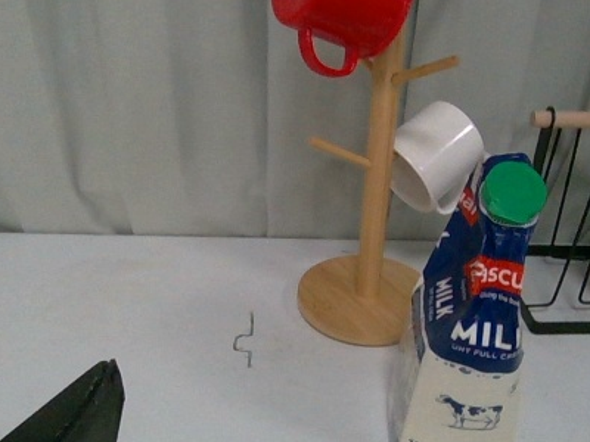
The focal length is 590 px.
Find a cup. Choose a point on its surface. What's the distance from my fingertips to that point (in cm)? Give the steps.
Where the fingertips would meet: at (349, 366), depth ≈ 10.2 cm
Cup: at (440, 149), depth ≈ 46.5 cm
Forward = object depth − fingertip depth = 46.5 − 10.2 = 36.3 cm
Right of the fingertips ≈ 10.4 cm
Down from the fingertips ≈ -9.5 cm
Total distance = √(forward² + right² + down²) = √(36.3² + 10.4² + (-9.5)²) = 38.9 cm
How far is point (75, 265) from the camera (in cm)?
58.9
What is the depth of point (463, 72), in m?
0.511
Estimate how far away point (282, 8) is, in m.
0.379
